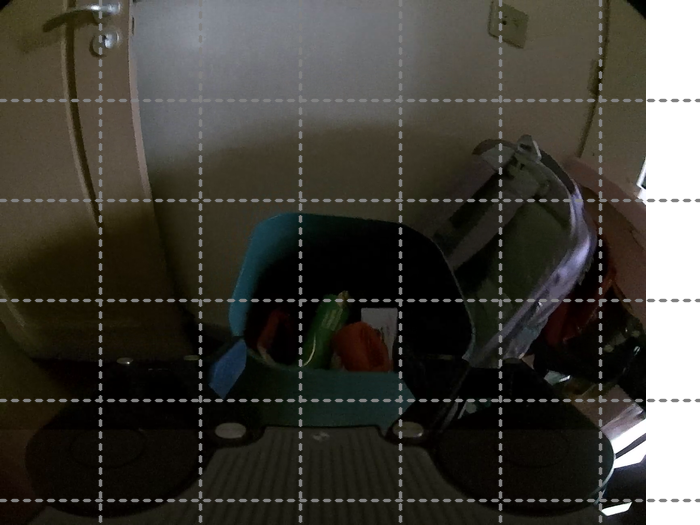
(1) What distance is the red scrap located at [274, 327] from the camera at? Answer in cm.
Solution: about 42.9 cm
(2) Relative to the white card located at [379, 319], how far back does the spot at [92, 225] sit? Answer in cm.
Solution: about 10.4 cm
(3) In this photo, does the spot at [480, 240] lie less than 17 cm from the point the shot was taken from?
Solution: no
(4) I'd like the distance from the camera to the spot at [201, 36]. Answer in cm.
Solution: about 40.4 cm
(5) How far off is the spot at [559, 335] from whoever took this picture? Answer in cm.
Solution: about 46.0 cm
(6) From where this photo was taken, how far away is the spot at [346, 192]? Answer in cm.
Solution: about 62.4 cm
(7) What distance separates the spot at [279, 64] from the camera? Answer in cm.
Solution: about 45.4 cm
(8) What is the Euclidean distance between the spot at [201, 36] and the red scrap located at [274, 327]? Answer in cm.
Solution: about 53.6 cm
